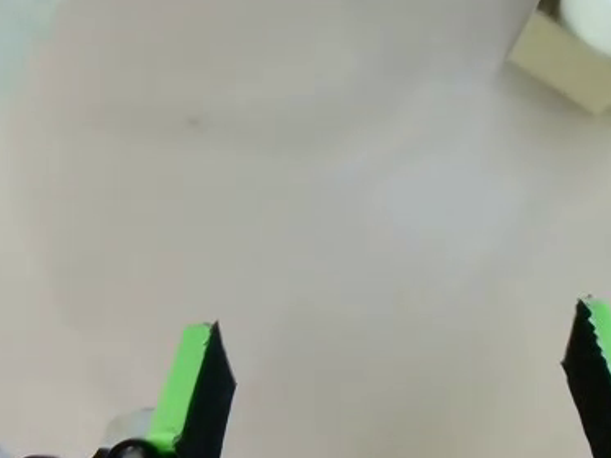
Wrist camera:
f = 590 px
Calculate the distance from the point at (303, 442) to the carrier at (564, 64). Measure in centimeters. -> ~32.7 cm.
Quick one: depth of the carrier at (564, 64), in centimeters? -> ~36.8 cm.
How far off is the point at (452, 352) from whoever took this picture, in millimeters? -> ~409 mm.
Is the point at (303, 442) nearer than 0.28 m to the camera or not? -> No.
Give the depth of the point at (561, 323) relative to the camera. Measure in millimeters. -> ~400 mm.
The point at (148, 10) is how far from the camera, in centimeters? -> ~46.0 cm.
